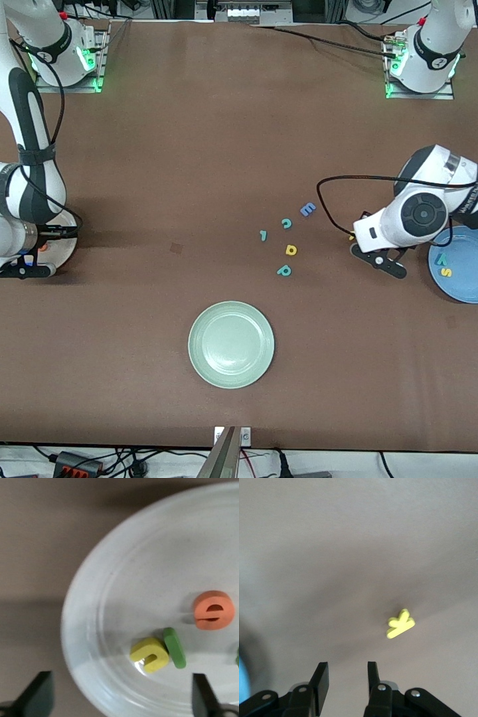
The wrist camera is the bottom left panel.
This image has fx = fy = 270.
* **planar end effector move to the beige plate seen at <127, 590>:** Right 0 centimeters and up 5 centimeters
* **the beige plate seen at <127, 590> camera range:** 17 centimeters
